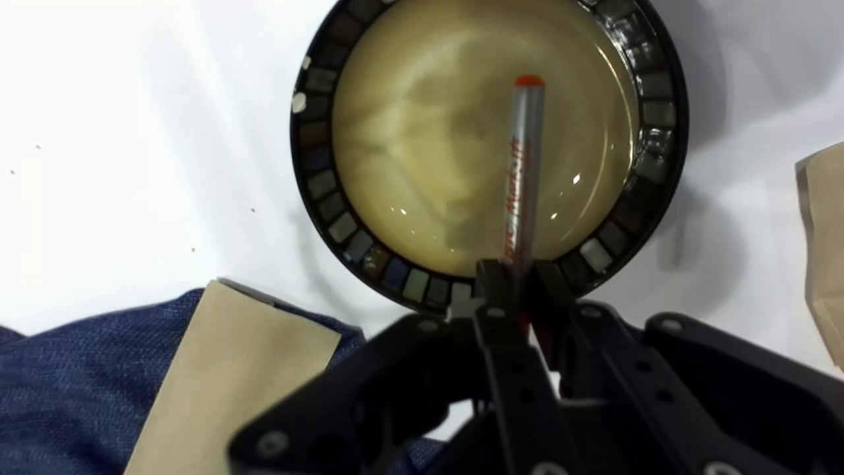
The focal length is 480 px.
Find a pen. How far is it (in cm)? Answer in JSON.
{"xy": [523, 171], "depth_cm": 16.1}
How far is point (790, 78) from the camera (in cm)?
27.8
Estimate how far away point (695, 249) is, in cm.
32.5
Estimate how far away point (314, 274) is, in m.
0.34
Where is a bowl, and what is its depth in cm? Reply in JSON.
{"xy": [422, 146], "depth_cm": 29.1}
